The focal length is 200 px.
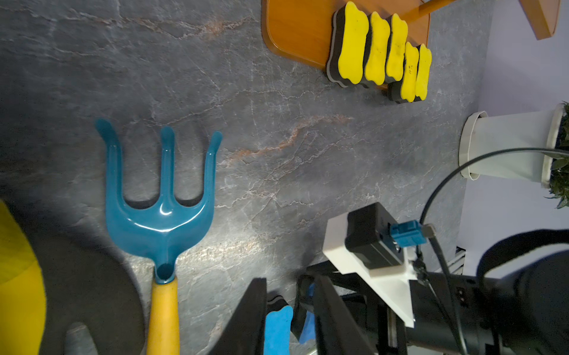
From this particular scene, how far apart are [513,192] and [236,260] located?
0.754 meters

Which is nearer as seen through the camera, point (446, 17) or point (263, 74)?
point (263, 74)

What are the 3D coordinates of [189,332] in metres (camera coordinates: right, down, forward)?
(-0.089, 0.135, 0.183)

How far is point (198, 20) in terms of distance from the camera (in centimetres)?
15.6

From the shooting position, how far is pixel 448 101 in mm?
423

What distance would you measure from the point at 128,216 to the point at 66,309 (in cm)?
5.6

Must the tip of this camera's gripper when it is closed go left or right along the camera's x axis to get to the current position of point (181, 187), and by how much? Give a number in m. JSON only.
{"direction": "left", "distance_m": 0.087}

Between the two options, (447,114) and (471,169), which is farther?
(471,169)

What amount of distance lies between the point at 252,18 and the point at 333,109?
0.124 meters

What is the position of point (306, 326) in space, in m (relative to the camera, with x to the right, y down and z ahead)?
(0.022, 0.158, 0.223)

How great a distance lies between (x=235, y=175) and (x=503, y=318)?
0.211 meters

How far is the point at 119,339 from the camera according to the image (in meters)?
0.138

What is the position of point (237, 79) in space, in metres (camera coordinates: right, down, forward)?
(-0.043, -0.080, 0.178)

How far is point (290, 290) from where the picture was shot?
242 millimetres

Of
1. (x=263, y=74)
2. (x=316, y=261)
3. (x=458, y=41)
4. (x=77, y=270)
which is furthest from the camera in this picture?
(x=458, y=41)

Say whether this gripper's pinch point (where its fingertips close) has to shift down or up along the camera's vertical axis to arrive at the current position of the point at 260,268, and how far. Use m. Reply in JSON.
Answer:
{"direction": "down", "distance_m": 0.043}

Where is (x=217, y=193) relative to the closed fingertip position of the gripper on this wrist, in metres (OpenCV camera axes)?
(-0.063, -0.035, 0.086)

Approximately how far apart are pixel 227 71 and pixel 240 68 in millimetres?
13

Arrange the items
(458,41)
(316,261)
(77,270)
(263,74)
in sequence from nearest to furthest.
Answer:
(77,270)
(263,74)
(316,261)
(458,41)

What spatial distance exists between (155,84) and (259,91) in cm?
8.5

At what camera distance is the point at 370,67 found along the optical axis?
22.8cm

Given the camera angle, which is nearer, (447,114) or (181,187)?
(181,187)

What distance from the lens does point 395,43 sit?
248mm

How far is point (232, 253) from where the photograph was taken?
0.643 feet

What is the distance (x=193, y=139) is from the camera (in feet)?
0.540

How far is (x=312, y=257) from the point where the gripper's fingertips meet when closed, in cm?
17.0

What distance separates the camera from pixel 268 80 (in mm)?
194
